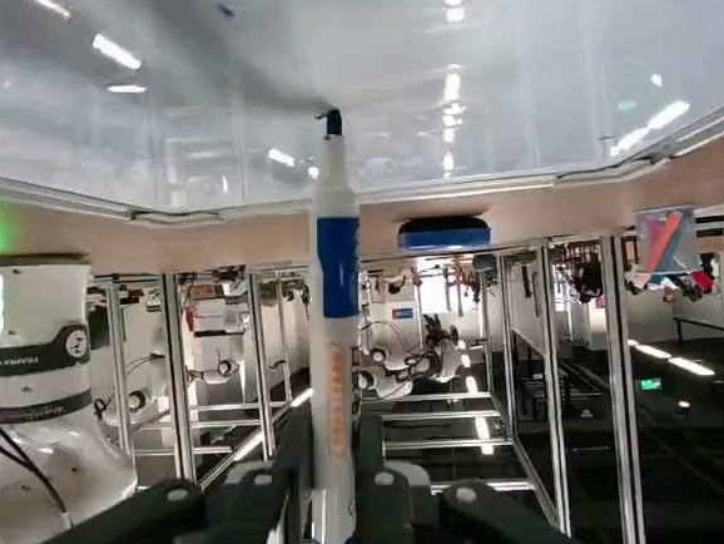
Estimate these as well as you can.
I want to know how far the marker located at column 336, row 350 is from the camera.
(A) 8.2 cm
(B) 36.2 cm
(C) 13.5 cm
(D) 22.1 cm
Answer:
(C) 13.5 cm
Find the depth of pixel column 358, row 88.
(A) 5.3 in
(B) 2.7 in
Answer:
(A) 5.3 in
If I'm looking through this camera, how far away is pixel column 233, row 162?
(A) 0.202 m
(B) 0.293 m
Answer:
(A) 0.202 m
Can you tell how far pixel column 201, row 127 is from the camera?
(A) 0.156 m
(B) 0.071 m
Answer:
(A) 0.156 m
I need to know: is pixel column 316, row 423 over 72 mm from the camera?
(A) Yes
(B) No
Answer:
(A) Yes
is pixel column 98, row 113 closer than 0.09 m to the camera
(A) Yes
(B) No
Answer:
(B) No
